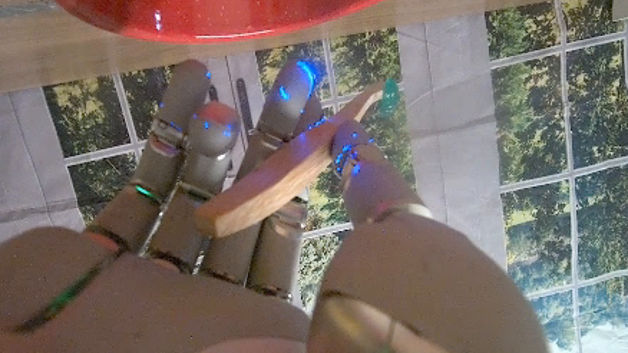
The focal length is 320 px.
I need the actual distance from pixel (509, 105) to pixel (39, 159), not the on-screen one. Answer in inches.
30.8
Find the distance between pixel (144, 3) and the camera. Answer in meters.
0.151
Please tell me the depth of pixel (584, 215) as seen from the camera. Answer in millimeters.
660
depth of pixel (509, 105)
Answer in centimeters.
60.8
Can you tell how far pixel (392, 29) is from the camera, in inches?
21.7
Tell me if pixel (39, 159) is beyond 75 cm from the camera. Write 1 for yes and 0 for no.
0
